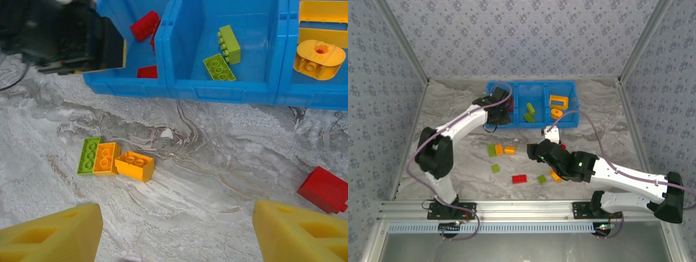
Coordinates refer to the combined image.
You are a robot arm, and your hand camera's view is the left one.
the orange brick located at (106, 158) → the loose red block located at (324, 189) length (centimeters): 29
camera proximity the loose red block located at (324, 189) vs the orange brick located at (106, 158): loose red block
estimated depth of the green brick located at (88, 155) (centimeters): 34
